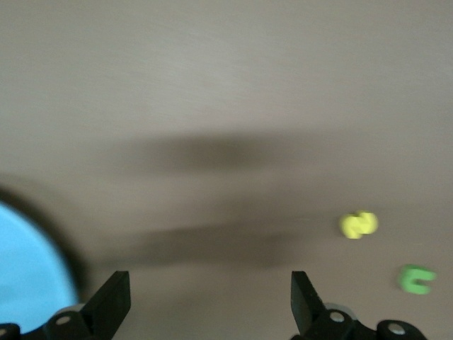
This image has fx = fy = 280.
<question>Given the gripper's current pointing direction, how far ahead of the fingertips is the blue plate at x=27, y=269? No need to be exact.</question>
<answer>Close to 2 in.</answer>
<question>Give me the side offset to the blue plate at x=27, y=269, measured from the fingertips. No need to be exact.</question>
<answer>Just about 6 in to the left.</answer>
